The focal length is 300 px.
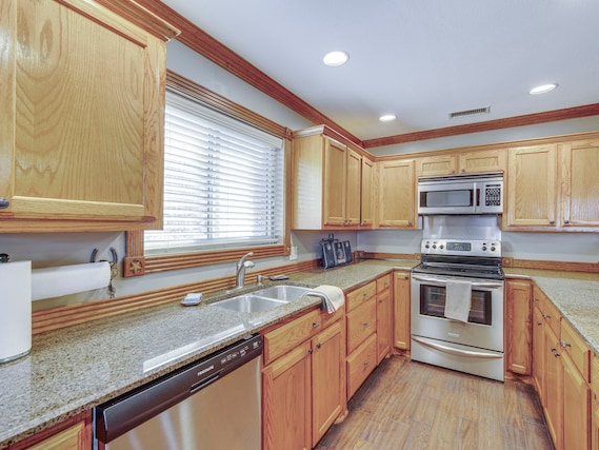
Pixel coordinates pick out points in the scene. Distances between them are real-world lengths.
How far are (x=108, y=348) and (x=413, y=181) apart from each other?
326 cm

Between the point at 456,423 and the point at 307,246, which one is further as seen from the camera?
the point at 307,246

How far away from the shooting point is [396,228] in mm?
3571

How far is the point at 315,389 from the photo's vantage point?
1.75 meters

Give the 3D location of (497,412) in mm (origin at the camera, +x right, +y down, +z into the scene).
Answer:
(1462, 1383, 2182)

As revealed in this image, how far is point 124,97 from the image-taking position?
1.18m

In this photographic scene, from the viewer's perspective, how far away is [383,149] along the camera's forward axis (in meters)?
3.98

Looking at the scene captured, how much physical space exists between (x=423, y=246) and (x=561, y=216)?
1.27 m

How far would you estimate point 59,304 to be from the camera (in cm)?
127

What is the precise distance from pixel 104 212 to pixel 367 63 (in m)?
1.91

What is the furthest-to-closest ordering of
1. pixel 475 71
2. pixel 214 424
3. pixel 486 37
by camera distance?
1. pixel 475 71
2. pixel 486 37
3. pixel 214 424

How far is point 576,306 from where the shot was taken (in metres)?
1.70

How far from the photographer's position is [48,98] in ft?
3.21

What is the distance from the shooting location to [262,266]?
7.85ft

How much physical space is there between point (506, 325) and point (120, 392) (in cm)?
298

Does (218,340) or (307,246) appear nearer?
(218,340)

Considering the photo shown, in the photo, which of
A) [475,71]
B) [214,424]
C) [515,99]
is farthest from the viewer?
[515,99]

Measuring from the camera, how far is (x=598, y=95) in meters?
2.56

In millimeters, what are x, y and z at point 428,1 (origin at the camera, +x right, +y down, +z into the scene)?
(666, -1146, 1522)

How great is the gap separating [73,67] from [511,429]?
3.09 meters

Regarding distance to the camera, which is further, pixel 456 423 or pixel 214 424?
pixel 456 423

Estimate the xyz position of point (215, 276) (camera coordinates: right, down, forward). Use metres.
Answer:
(-0.56, 0.35, 1.99)

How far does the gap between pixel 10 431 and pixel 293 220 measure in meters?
2.16
